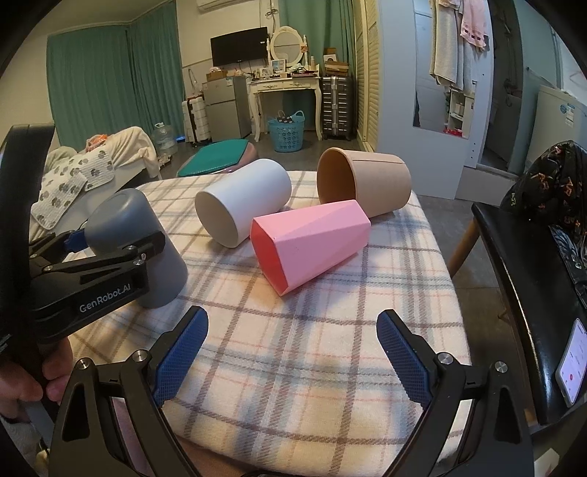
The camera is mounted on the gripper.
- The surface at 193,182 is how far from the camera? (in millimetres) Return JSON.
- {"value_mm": 398}
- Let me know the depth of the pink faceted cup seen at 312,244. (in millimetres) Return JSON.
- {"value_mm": 166}
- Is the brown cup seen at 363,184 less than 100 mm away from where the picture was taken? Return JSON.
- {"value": false}
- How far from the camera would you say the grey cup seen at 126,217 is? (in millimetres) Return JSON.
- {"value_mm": 135}
